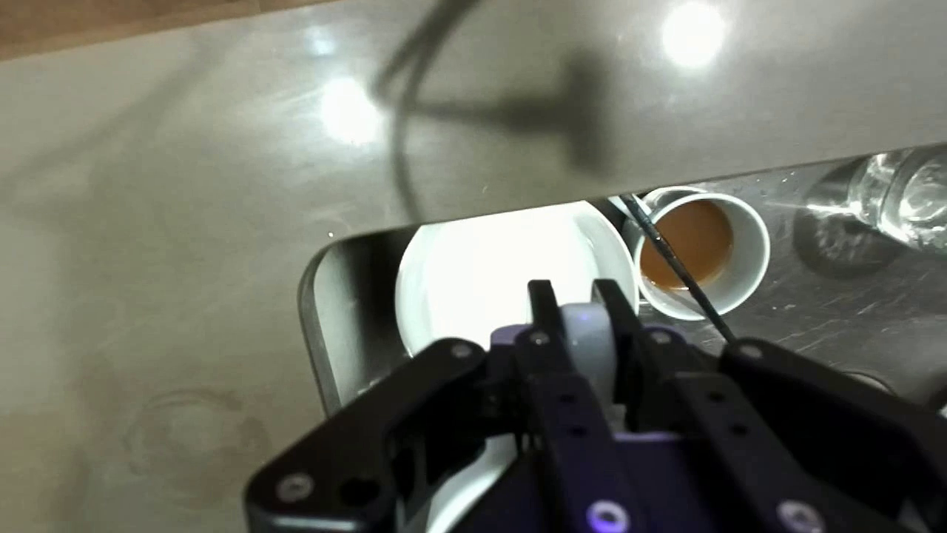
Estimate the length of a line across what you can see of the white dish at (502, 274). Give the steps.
Actual size: about 15.7 cm
Edge pixels: (395, 296), (630, 258)
Apparent size = sqrt((630 - 395)^2 + (296 - 258)^2) = 238 px
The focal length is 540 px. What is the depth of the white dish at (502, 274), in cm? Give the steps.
Distance = focal length * actual size / apparent size = 540 * 15.7 / 238 = 35.6 cm
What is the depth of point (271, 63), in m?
0.22
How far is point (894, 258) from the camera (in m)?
0.43
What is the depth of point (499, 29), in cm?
21.2
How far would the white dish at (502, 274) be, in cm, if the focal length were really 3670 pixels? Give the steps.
Distance = focal length * actual size / apparent size = 3670 * 15.7 / 238 = 242.1 cm
